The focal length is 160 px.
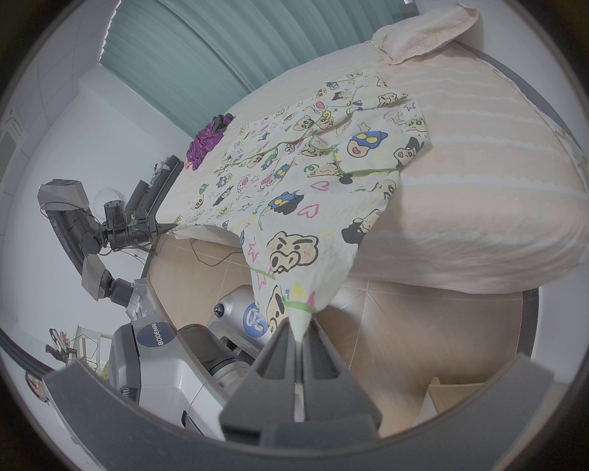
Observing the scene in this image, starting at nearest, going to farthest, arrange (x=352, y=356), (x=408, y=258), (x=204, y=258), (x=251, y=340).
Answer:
(x=408, y=258) < (x=251, y=340) < (x=352, y=356) < (x=204, y=258)

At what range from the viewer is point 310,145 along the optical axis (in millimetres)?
235

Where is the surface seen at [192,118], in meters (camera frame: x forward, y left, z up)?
(1.765, 1.508, 1.745)

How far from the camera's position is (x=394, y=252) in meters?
0.217

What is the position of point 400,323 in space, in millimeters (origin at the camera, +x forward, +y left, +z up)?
(407, -337, -281)

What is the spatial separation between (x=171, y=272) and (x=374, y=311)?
1.837 meters

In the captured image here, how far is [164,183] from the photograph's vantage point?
1.978 m

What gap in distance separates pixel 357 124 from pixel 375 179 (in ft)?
0.457

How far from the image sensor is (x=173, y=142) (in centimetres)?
197.8

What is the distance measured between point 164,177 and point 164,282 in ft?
5.391

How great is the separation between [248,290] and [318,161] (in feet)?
1.369

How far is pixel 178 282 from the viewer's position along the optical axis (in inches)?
48.36

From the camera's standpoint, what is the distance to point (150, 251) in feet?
6.489

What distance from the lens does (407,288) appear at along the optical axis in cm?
44.0

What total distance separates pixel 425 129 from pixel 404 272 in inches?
9.57

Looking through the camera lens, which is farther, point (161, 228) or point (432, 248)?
point (161, 228)

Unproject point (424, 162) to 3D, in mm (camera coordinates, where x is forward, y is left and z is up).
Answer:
(157, -168, 94)

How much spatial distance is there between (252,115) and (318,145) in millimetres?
643

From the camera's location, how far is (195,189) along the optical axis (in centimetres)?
57.4

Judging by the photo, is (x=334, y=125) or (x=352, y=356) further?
(x=352, y=356)

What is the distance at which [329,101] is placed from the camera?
1.029 feet

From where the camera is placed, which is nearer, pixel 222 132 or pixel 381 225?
pixel 381 225

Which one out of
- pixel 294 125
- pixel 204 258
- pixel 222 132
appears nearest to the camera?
pixel 294 125
